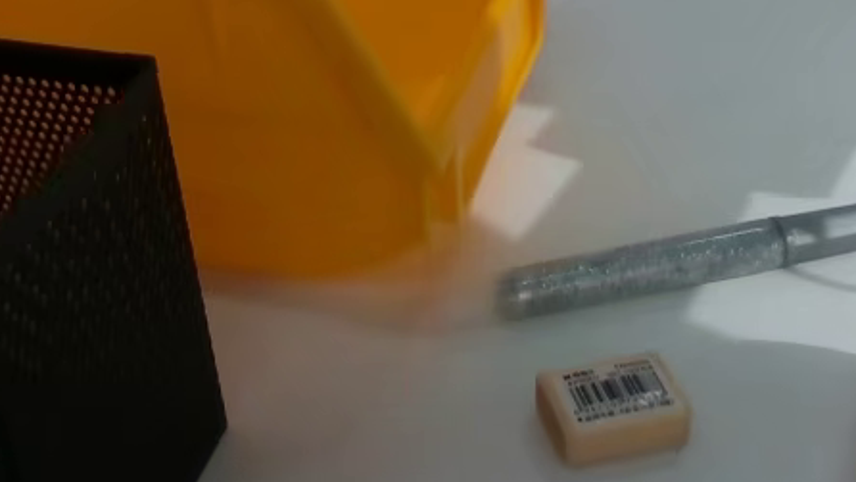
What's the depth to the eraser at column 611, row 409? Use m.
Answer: The camera is separated from the eraser at column 611, row 409 by 0.28 metres.
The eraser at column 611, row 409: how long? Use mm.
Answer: At full length, the eraser at column 611, row 409 measures close to 34 millimetres.
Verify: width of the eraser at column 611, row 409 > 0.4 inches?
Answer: Yes.
